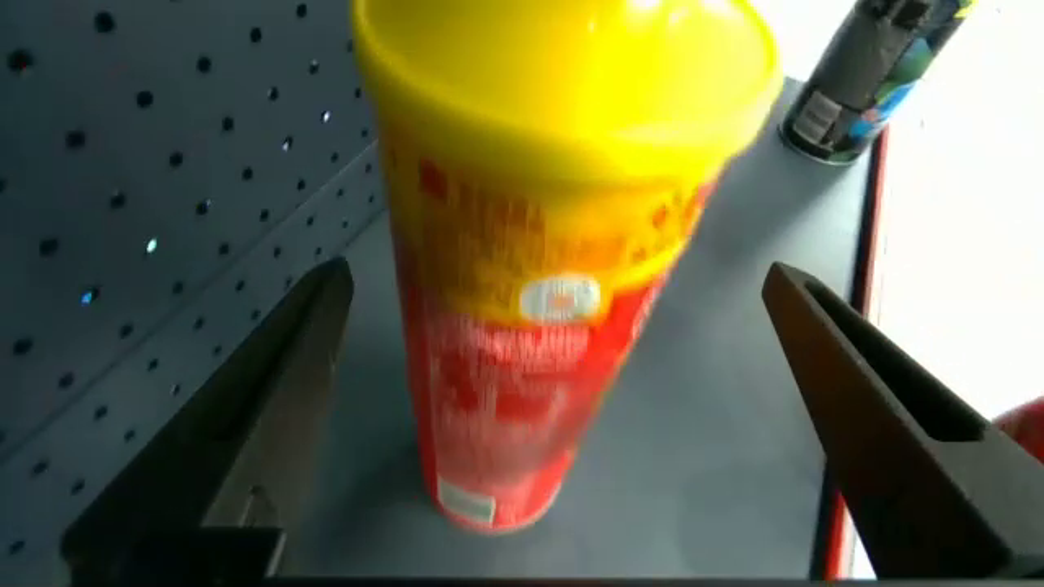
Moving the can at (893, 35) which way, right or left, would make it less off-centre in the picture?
Left.
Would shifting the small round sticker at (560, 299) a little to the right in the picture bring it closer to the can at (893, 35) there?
Yes.
